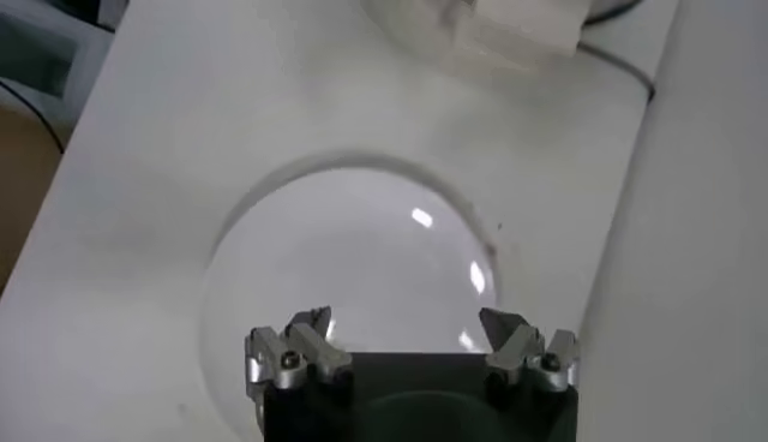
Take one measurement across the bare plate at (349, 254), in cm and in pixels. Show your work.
Actual size ≈ 28.9 cm
Opposite edges: (205, 306), (479, 244)
Apparent size = √((479 − 205)² + (306 − 244)²) = 281 px
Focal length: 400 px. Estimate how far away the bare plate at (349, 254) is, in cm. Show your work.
Distance = focal length × actual size / apparent size = 400 × 28.9 / 281 = 41.1 cm
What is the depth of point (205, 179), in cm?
39.7
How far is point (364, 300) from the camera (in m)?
0.432
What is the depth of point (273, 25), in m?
0.412
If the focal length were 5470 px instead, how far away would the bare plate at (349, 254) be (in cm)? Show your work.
Distance = focal length × actual size / apparent size = 5470 × 28.9 / 281 = 562.6 cm
